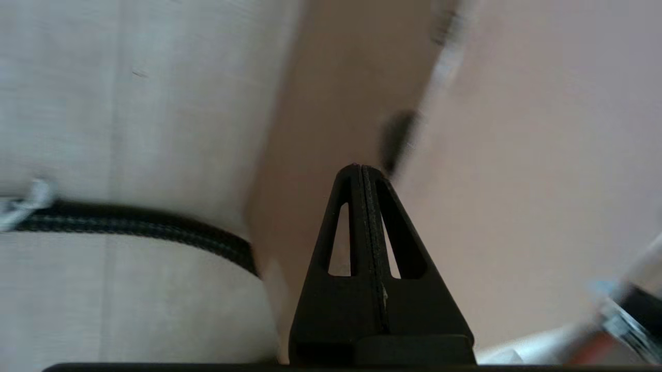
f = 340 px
### ok so point <130, 166> and point <38, 83>, which one is further away from the camera in this shot
Answer in a sentence.
Point <130, 166> is deeper.

### Is it more than 9.8 centimetres from the camera to point <79, 174>? Answer yes or no.
Yes

### Distance of point <315, 128> from the lens? Answer in a sentence.
Its depth is about 19.3 centimetres.

### Quick one: depth of point <179, 62>? Answer in a sentence.
That's 21.0 centimetres.

